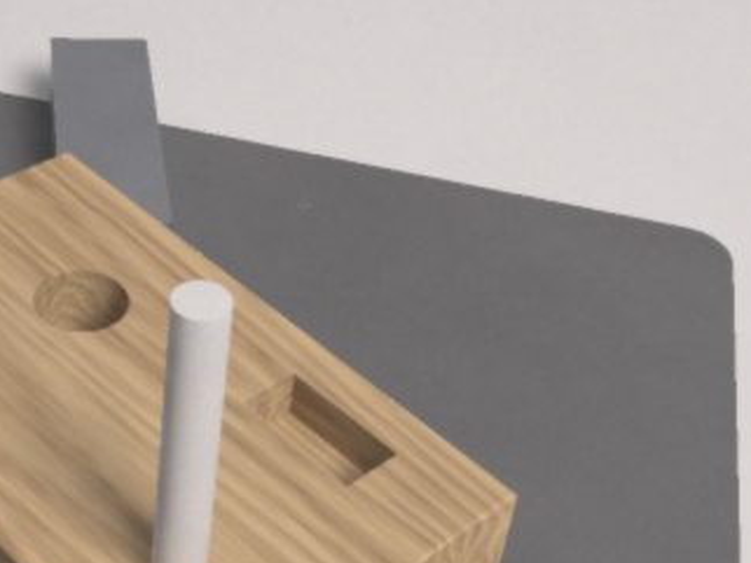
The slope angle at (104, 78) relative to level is 0 deg.
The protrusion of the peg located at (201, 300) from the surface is 4.9 centimeters.
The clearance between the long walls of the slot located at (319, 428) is 1.1 centimeters.
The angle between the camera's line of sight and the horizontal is 38 deg.
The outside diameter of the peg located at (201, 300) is 0.8 centimeters.
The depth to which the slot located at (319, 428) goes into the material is 0.9 centimeters.
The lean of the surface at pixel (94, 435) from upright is 90 deg.
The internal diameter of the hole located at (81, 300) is 1.6 centimeters.
